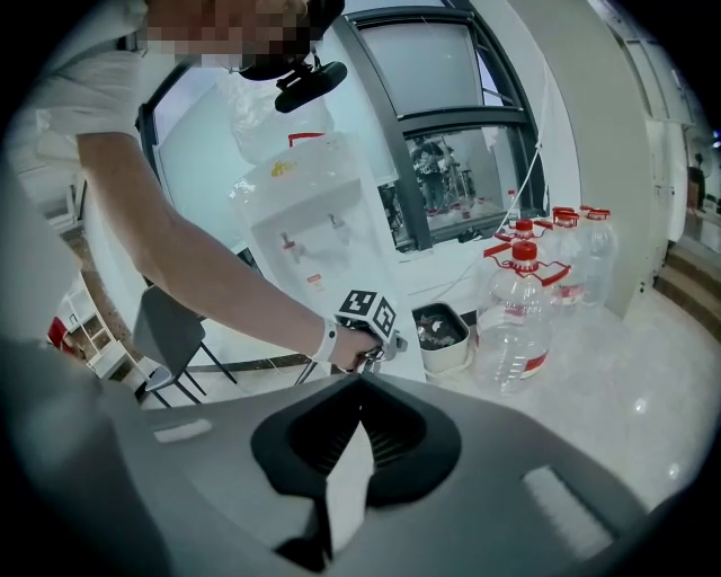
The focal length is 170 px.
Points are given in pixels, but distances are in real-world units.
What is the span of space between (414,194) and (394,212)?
0.597 ft

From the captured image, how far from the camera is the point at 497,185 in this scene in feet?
2.854

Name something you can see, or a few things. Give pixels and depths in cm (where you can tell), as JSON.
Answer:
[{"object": "small white bin", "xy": [442, 337], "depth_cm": 61.8}, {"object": "white water dispenser", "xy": [302, 219]}]

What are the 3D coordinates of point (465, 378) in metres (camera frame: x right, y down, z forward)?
(0.424, 0.355, 0.577)

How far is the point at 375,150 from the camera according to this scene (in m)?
0.746

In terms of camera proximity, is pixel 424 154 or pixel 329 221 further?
pixel 424 154

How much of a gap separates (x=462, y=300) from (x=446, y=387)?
15.30 inches

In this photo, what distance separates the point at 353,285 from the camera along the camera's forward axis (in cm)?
40.4

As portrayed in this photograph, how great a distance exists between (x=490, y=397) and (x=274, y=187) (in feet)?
2.929

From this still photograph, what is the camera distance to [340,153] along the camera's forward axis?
25.9 cm

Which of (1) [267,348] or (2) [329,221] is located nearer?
(2) [329,221]

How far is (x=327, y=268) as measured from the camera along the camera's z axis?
38.4 cm

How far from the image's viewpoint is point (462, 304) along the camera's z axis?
2.404 feet

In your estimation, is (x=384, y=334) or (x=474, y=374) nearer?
(x=384, y=334)

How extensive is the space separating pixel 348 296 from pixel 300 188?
0.219 metres

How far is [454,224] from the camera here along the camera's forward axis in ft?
3.136

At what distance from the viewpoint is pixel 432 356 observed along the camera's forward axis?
20.83 inches

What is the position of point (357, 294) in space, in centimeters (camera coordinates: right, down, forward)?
(-0.4, 0.9, 29.0)
